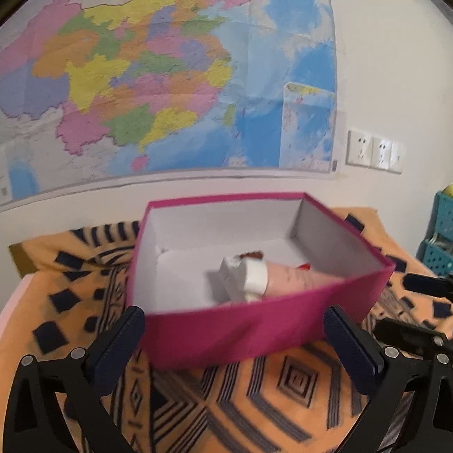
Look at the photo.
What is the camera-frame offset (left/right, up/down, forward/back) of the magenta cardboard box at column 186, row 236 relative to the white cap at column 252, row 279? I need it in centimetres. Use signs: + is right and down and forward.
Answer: -10.5, -5.0, 16.9
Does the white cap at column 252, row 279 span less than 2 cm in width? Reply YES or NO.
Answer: NO.
